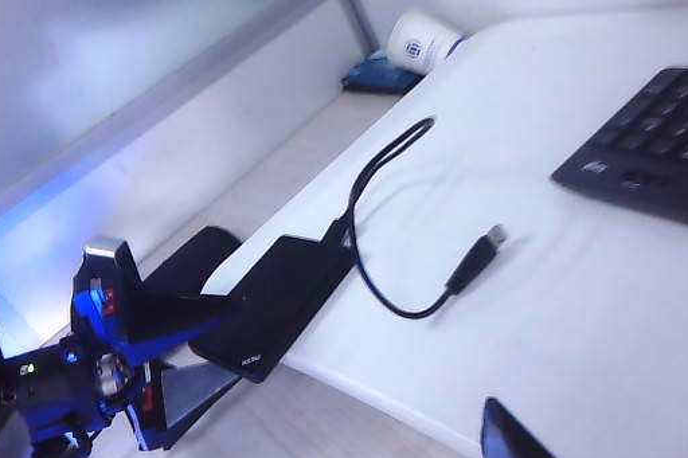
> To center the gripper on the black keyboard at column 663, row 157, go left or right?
right
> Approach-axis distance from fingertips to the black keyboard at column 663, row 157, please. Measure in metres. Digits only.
0.268
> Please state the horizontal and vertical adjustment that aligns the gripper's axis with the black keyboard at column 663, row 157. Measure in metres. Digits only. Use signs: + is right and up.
0.217, -0.109
